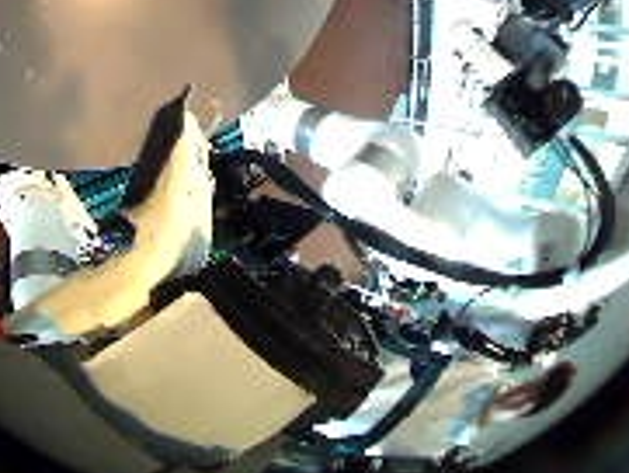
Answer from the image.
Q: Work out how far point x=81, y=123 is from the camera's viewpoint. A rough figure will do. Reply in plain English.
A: Estimated at 223 millimeters.
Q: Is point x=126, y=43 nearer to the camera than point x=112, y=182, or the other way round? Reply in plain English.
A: Point x=126, y=43 is nearer the lens.
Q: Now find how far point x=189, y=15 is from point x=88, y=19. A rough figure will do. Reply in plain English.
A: About 125 millimeters.
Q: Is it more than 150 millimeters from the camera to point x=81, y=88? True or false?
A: true
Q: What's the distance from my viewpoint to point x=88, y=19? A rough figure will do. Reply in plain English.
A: Point x=88, y=19 sits about 145 millimeters away.
